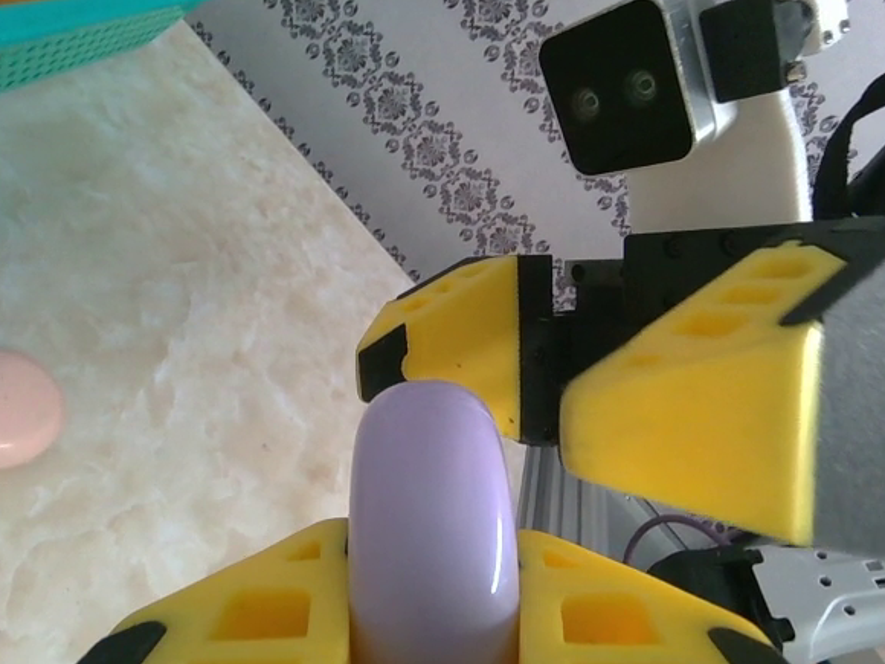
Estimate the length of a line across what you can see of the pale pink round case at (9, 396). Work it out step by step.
True span ≈ 4.7 cm
Edge pixels: (9, 350), (9, 467)
Span in the image = 467 - 350 = 117 px
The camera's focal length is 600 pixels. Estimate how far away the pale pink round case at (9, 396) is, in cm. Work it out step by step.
Distance from the camera = focal length × true span / span in the image = 600 × 4.7 / 117 = 24.1 cm
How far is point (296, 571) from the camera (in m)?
0.077
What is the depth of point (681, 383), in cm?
9.1
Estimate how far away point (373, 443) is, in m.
0.074
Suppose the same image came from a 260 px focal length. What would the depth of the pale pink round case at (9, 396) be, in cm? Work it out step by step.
Distance from the camera = focal length × true span / span in the image = 260 × 4.7 / 117 = 10.4 cm
